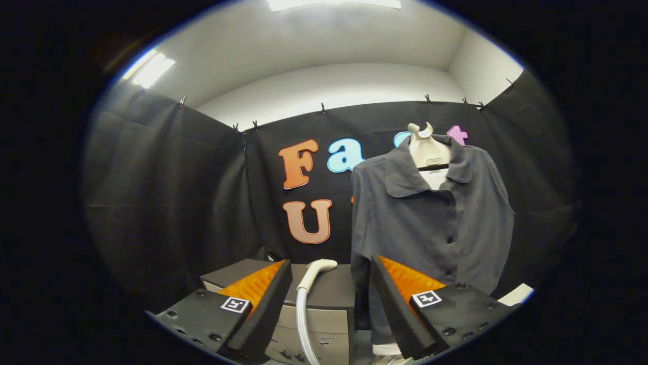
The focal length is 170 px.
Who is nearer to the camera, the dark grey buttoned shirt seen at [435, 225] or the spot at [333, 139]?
The dark grey buttoned shirt seen at [435, 225].
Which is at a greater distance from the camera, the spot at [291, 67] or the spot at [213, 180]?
The spot at [291, 67].
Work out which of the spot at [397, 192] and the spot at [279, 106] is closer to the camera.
The spot at [397, 192].
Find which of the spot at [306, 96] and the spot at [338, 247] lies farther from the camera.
The spot at [306, 96].
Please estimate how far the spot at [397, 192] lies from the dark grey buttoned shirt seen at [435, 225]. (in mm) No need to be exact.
125 mm.
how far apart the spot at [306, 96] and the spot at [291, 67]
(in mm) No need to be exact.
760 mm.
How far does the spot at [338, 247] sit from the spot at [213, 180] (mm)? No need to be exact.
921 mm.
